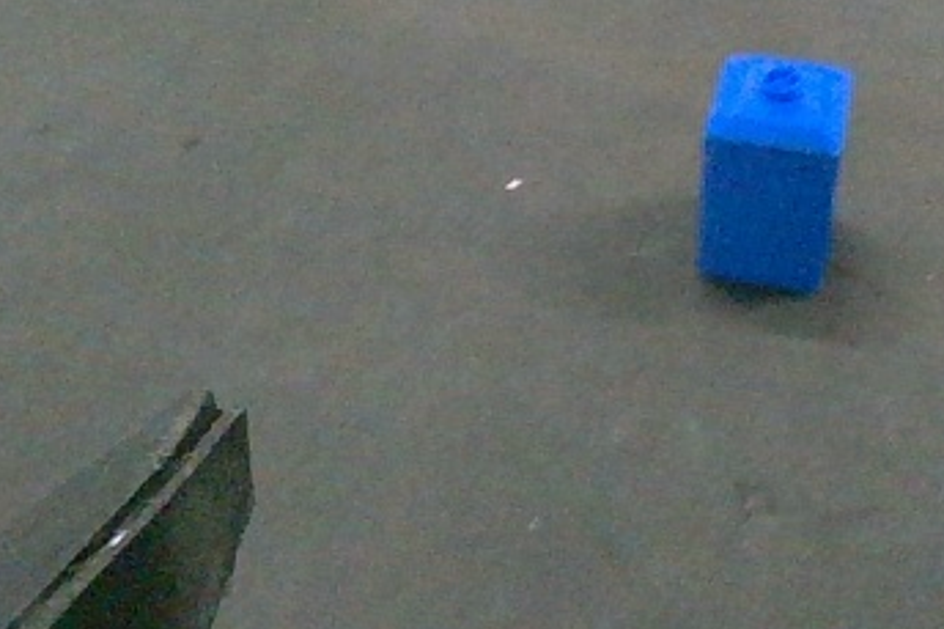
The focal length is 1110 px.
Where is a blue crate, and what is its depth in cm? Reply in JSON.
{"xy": [777, 113], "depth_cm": 36.7}
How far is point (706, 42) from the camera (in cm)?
52.9
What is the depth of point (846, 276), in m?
0.408
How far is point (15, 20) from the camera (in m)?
0.559
